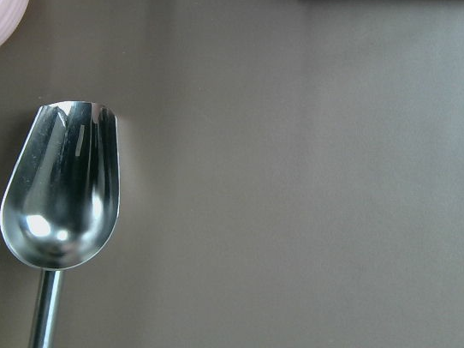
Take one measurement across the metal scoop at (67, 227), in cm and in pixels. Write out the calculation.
Physical size ~ 9.3 cm
Endpoints: (2, 202), (106, 242)
Apparent size = sqrt((106 - 2)**2 + (242 - 202)**2) = 111 px
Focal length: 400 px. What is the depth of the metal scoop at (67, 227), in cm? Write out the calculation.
Depth = focal length * physical size / apparent size = 400 * 9.3 / 111 = 33.5 cm
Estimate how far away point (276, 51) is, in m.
0.375
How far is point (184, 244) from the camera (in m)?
0.365
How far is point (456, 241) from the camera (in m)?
0.365
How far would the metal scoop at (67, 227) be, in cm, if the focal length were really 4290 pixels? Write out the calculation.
Depth = focal length * physical size / apparent size = 4290 * 9.3 / 111 = 359.4 cm
